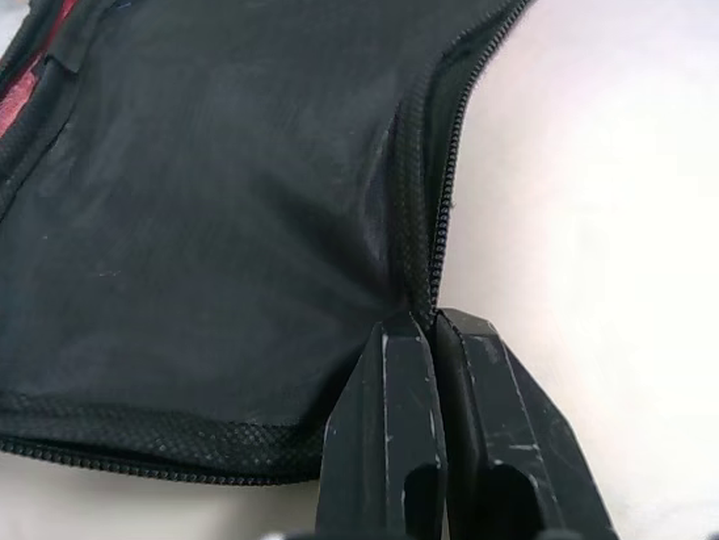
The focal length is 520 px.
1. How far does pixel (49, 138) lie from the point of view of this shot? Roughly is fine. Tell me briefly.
17 centimetres.
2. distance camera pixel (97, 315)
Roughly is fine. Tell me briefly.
12 centimetres from the camera.
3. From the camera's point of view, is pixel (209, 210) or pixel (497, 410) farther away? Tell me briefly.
pixel (209, 210)
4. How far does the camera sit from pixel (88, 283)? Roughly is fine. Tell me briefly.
Roughly 13 centimetres.
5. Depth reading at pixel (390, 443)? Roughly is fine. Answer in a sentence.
I'd estimate 6 centimetres.
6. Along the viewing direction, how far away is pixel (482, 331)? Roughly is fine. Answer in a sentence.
The camera is 8 centimetres from pixel (482, 331).
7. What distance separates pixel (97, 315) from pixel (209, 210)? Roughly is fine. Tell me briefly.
Straight line: 4 centimetres.
